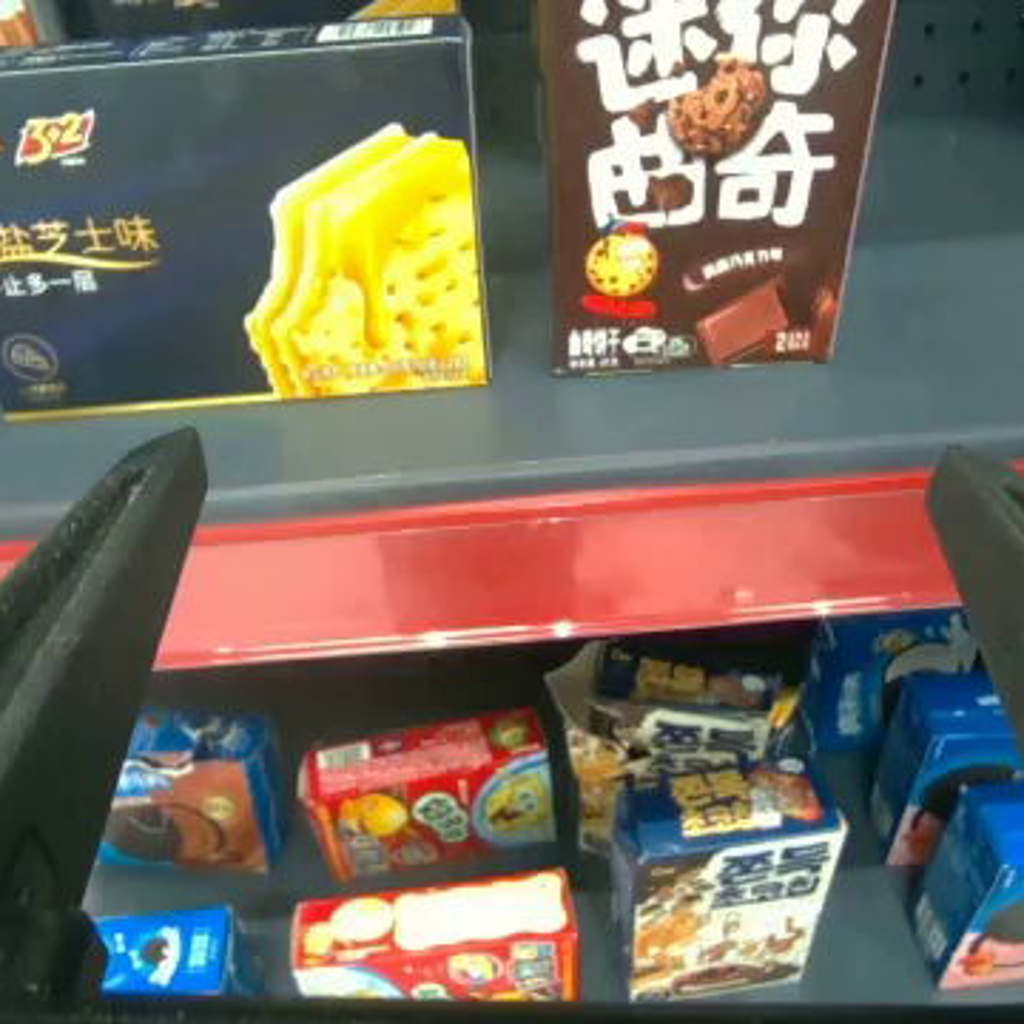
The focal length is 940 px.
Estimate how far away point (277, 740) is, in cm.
57.4
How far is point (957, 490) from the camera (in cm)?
11.4
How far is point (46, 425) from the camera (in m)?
0.291
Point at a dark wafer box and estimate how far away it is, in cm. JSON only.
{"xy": [180, 214], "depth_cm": 26.0}
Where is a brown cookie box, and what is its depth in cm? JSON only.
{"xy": [715, 172], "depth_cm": 26.3}
